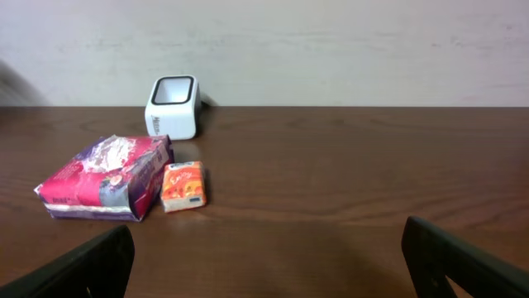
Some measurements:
Operator: How much left-right adjustment before the fingers are lined up with the orange bar wrapper?
1. left: 97 mm
2. right: 97 mm
Robot: 1
Operator: Determine if the box at pixel 103,187 is positioned left of the end effector.
1. Yes
2. No
Robot: 1
Operator: How far must you still advance to be level with the orange bar wrapper?
1. 101 mm
2. 278 mm
3. 198 mm
4. 141 mm
Robot: 3
Operator: How far forward until the jaws are level with the box at pixel 103,187?
1. 122 mm
2. 180 mm
3. 265 mm
Robot: 2
